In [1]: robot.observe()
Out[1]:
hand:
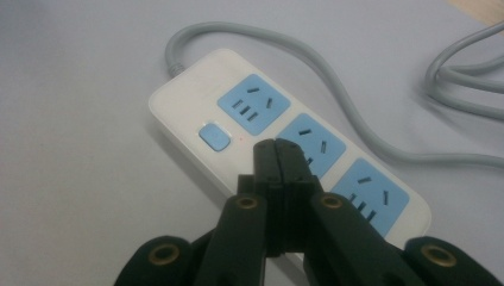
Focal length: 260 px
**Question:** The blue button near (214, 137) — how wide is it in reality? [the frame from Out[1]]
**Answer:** 1.2 cm

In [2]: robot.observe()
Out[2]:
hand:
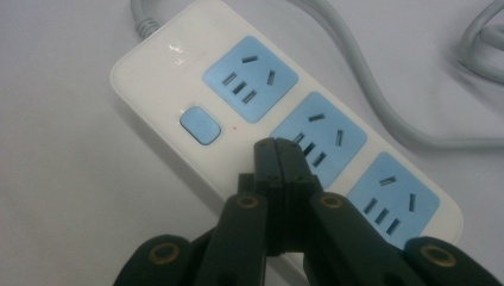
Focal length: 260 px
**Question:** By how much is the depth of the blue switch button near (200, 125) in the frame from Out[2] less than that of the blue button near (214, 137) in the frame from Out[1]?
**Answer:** 3.4 cm

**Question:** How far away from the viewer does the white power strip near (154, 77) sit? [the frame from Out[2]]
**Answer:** 11.7 cm

